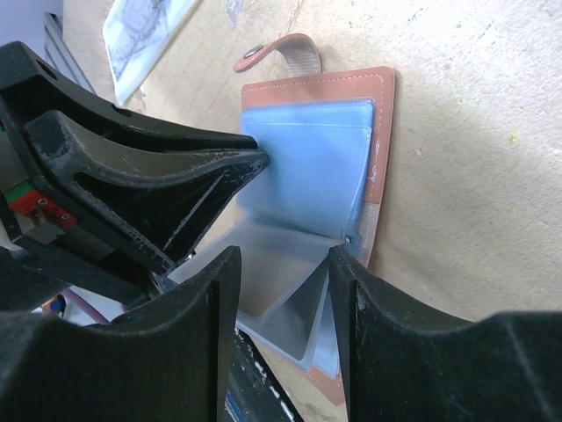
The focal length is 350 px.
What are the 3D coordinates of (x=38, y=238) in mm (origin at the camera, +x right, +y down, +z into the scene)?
(-70, 6, 95)

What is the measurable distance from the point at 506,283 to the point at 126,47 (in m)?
0.342

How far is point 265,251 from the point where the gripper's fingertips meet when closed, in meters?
0.023

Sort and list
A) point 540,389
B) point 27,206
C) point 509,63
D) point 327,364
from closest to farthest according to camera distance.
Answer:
point 540,389
point 27,206
point 509,63
point 327,364

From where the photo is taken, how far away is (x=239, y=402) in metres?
0.279

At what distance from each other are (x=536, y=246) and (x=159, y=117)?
0.941ft

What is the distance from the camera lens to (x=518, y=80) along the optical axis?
116 mm

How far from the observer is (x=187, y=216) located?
0.167m

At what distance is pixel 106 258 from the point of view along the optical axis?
0.142 metres

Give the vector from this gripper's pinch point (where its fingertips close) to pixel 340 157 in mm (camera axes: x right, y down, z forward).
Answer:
(27, -43, 14)

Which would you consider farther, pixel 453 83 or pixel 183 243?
pixel 183 243

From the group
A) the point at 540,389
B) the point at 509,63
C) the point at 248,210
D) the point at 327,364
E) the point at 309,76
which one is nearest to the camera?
the point at 540,389

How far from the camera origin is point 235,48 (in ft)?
0.705

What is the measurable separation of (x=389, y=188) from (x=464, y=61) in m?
0.058

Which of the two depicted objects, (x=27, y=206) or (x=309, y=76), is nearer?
(x=27, y=206)

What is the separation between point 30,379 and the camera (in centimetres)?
3.3

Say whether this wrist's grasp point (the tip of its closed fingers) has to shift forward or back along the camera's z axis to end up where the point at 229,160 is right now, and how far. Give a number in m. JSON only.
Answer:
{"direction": "forward", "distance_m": 0.019}

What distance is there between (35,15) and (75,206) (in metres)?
0.536

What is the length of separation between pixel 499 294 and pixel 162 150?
15.2 cm

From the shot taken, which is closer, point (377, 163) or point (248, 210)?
point (377, 163)

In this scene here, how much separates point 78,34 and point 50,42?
115mm

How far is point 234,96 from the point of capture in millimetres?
224

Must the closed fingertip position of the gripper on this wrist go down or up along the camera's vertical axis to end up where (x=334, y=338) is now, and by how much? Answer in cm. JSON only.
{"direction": "down", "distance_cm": 4.9}

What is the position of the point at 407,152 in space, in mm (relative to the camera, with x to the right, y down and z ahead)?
(52, -27, 148)

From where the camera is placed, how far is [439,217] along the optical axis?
143 millimetres

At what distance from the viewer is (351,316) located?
0.319 feet

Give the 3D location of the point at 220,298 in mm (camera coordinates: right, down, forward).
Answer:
(-20, 24, 102)
